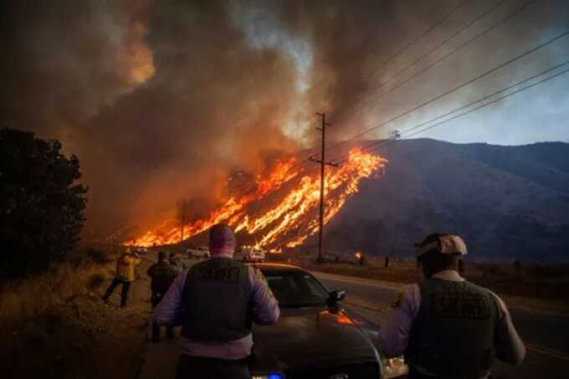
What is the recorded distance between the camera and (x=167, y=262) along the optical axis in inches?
373

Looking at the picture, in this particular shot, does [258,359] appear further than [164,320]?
Yes

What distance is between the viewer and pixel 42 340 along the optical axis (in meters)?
8.07

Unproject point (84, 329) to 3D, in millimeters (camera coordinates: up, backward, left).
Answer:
(-3333, -9562, 4761)

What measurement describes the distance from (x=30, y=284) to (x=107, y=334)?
913 cm

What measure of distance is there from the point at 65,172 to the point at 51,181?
1298 millimetres

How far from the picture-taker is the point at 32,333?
27.1 ft

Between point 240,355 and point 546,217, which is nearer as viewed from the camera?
point 240,355

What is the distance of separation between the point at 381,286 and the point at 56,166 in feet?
76.9

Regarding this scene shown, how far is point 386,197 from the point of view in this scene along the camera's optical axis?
253 ft

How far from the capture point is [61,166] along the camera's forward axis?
28562 mm

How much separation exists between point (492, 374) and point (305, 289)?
10.8 feet

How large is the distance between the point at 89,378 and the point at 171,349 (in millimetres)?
1661

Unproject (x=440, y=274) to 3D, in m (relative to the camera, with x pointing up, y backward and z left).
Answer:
(-0.56, -2.67, -1.04)

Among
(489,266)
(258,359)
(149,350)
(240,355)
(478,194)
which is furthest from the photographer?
(478,194)

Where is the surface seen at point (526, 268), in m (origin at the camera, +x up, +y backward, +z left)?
(-4.98, -25.39, -15.34)

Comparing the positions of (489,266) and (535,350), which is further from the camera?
(489,266)

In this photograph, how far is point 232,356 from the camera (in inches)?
121

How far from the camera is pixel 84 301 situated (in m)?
12.2

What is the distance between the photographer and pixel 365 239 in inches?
2566

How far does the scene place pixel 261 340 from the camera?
4.32m

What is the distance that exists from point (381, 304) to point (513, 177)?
244ft

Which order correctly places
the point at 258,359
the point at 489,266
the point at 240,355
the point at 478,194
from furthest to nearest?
the point at 478,194
the point at 489,266
the point at 258,359
the point at 240,355
